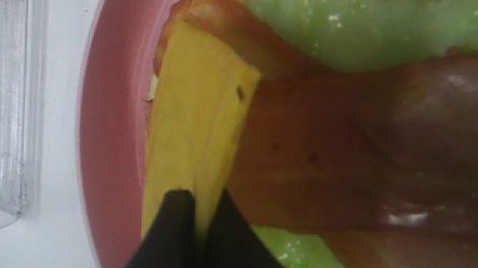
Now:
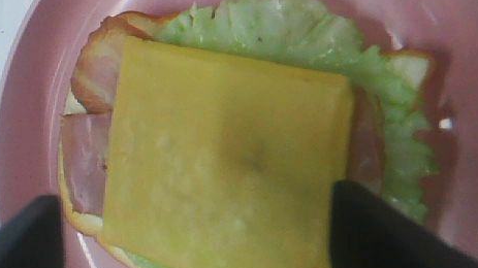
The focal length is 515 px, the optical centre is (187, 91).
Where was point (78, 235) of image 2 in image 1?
hidden
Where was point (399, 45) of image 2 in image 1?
out of view
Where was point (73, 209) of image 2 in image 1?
hidden
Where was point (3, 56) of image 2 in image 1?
[88, 36]
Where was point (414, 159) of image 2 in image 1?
out of view
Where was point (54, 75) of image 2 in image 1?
[137, 55]
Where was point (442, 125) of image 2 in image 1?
out of view
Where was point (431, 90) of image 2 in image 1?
out of view
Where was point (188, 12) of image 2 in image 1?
out of view
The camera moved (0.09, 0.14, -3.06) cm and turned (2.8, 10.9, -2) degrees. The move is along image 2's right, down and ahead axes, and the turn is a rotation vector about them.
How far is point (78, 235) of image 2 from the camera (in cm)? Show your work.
In image 1: hidden, so can't triangulate
Estimated depth ≈ 22.5 cm
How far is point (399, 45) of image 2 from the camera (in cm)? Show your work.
In image 1: out of view, so can't triangulate
Estimated depth ≈ 16.8 cm
